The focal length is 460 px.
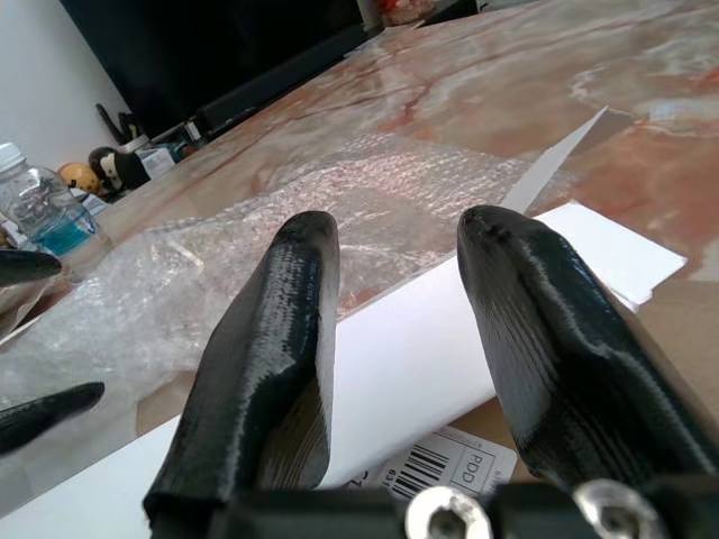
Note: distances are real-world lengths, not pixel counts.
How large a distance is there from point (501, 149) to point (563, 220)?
0.553 feet

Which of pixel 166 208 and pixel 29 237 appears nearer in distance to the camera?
pixel 29 237

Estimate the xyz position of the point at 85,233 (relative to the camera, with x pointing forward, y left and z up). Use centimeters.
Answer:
(39.1, 23.5, 3.1)

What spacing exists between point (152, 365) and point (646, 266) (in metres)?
0.247

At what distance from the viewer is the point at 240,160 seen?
0.605 m

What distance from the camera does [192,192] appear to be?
56.2cm

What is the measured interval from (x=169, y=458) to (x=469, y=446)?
4.20 inches

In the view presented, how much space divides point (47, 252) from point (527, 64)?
0.504 m

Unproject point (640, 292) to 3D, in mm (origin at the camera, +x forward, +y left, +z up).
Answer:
(139, -86, -7)

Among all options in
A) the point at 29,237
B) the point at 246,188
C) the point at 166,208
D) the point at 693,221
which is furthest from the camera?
the point at 166,208

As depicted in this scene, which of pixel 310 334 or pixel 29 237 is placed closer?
pixel 310 334

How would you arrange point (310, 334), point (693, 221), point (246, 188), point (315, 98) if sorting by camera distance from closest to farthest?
point (310, 334) → point (693, 221) → point (246, 188) → point (315, 98)

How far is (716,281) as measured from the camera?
17.5cm

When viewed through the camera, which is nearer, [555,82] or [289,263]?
[289,263]

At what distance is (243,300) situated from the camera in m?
0.066

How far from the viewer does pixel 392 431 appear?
0.125 m

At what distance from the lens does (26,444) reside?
20.5cm

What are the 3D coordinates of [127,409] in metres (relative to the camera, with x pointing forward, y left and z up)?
(0.248, 0.126, -0.077)

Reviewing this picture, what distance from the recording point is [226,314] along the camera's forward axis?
0.218 ft

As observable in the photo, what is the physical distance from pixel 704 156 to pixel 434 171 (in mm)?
157

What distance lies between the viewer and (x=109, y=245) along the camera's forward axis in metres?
0.401

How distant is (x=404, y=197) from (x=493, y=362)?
0.763ft

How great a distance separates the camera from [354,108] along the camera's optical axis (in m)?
0.600
